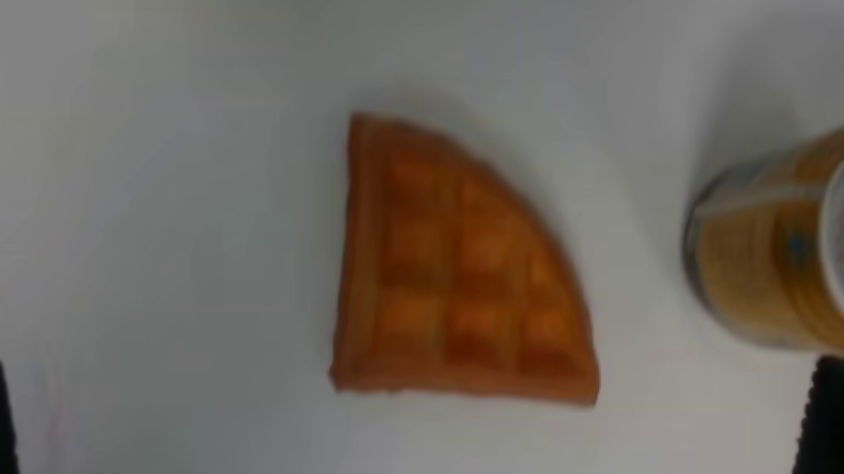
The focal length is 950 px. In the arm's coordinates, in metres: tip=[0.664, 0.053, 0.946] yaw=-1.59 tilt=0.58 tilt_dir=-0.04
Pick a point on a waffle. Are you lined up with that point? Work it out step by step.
Waffle: at (462, 300)
Going straight down, the gripper lands at: (376, 392)
Offset right in the image ≈ 0.025 m
Offset up in the image ≈ 0.025 m
Image right, in the arm's axes = (cos(yaw), sin(yaw)) = (cos(-1.59), sin(-1.59)) = (-0.019, -1.000)
Image up, in the arm's axes = (-sin(yaw), cos(yaw)) = (1.000, -0.019)
Move = offset right · image right + offset up · image up = 0.025 · (-0.019, -1.000) + 0.025 · (1.000, -0.019) = (0.025, -0.025) m
New position = tip + move = (0.664, 0.053) + (0.025, -0.025) = (0.689, 0.028) m
Length of the move = √(0.025² + (-0.025)²) = 0.035 m
Lined up (within 0.02 m)? 0.035 ≥ 0.02, so no
